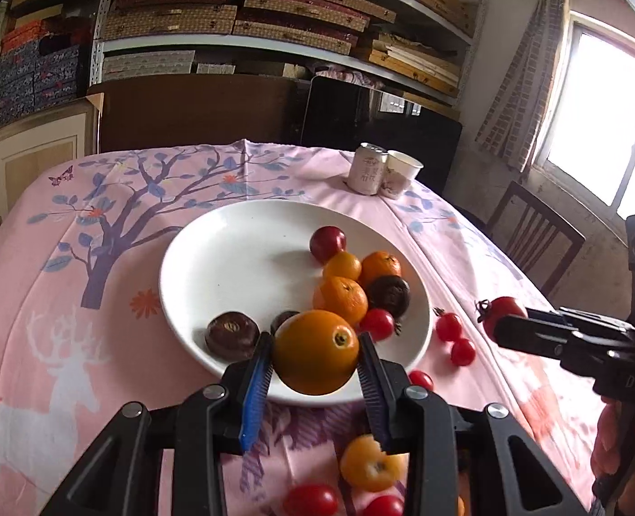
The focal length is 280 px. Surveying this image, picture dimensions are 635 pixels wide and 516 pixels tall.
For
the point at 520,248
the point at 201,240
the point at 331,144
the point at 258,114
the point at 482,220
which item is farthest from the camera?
the point at 482,220

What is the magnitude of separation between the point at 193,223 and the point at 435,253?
34.4 cm

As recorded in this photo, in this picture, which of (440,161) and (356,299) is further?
(440,161)

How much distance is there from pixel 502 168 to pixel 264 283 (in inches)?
60.85

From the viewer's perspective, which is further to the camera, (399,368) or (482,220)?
(482,220)

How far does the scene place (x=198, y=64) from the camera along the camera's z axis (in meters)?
0.862

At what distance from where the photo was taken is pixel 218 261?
0.270m

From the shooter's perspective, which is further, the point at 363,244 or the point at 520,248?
the point at 520,248

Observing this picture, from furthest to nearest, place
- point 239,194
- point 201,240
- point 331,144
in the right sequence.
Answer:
1. point 331,144
2. point 239,194
3. point 201,240

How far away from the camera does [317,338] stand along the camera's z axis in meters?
0.102

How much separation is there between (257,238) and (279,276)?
0.062 m

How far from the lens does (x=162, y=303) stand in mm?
181

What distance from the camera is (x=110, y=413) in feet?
0.432

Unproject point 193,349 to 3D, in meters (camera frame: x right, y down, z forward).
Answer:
(-0.081, 0.059, 0.161)

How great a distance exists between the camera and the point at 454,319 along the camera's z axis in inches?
10.29

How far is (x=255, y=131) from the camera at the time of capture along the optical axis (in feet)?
3.545

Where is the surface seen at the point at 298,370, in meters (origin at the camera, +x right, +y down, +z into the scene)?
(-0.007, 0.043, 0.099)

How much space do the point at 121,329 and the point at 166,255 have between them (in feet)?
0.254

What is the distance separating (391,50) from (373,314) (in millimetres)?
1358

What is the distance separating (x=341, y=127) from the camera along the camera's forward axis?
113.5cm

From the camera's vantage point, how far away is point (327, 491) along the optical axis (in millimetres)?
121

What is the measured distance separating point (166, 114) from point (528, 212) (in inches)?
55.51

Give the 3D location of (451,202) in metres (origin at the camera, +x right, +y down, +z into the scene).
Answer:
(0.847, -0.362, 1.589)
